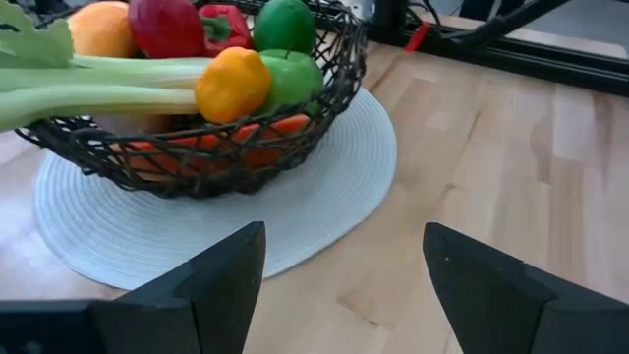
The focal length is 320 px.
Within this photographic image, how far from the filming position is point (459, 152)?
321 mm

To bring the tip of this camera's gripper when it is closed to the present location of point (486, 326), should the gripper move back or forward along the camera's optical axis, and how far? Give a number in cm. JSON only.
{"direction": "back", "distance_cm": 3.7}

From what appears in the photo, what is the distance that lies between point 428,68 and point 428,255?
0.40 metres

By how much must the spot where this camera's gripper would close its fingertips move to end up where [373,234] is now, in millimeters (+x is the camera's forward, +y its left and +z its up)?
(146, -35, -25)

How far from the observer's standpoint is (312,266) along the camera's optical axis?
0.777 feet

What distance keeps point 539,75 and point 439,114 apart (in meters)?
0.17

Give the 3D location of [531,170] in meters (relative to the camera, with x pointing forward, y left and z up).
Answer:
(0.308, -0.209, 0.009)

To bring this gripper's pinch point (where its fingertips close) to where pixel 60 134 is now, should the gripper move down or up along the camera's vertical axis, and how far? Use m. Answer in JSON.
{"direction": "up", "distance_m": 0.048}

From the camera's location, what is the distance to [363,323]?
0.21 m

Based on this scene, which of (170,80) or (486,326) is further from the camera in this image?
(170,80)

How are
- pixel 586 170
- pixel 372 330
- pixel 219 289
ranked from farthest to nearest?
pixel 586 170
pixel 372 330
pixel 219 289

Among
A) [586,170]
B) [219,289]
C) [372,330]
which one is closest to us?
[219,289]

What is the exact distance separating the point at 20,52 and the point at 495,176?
0.38 metres

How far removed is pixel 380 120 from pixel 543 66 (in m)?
0.25

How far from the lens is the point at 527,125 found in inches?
14.00

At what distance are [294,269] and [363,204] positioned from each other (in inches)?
3.24

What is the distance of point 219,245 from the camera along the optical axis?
84 millimetres

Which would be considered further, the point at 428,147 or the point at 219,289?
the point at 428,147

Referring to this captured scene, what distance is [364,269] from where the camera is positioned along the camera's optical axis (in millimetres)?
236

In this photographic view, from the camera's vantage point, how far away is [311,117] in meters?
0.24

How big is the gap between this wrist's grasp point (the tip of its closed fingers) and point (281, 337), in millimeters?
130

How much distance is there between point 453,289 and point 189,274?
68 millimetres

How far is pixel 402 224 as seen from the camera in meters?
0.26

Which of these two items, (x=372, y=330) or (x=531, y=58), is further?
(x=531, y=58)

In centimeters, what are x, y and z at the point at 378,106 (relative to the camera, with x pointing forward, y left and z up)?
(36.6, -7.1, 8.4)

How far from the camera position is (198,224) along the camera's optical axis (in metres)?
0.26

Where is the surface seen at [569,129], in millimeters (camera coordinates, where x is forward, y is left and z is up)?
(351, -281, 56)
